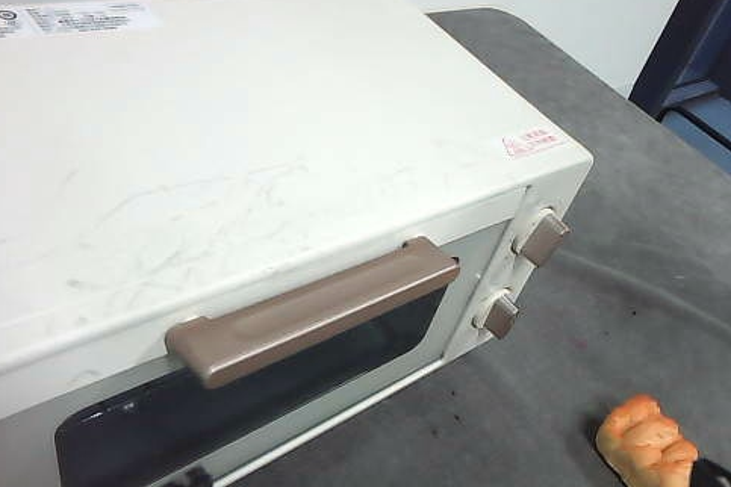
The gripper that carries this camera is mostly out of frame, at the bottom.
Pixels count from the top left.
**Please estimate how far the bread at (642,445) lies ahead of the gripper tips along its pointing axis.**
That'd be 34.1 cm.

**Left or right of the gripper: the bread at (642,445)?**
For the bread at (642,445), it's right.

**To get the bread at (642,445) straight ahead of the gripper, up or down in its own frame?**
You'd move down.

